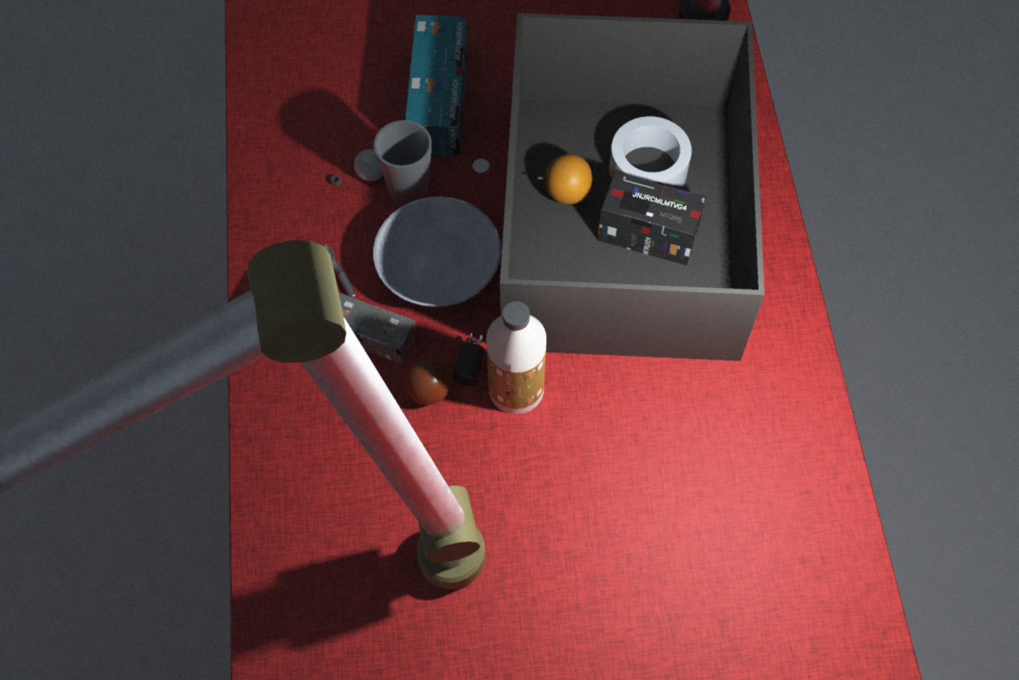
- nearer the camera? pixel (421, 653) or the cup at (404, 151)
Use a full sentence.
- Of pixel (421, 653) and the cup at (404, 151), the shallower in depth is pixel (421, 653).
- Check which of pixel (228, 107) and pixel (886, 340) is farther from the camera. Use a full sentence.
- Checking pixel (228, 107) against pixel (886, 340), the farther from the camera turns out to be pixel (886, 340).
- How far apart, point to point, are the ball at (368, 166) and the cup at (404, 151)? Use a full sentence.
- The real-world distance between the ball at (368, 166) and the cup at (404, 151) is approximately 0.05 m.
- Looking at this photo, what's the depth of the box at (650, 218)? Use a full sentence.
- The distance from the camera to the box at (650, 218) comes out to 1.58 m.
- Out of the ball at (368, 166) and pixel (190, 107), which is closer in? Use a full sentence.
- Checking the ball at (368, 166) against pixel (190, 107), the one with less depth is the ball at (368, 166).
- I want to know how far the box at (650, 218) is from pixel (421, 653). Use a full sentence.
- The 3D distance between the box at (650, 218) and pixel (421, 653) comes to 0.60 m.
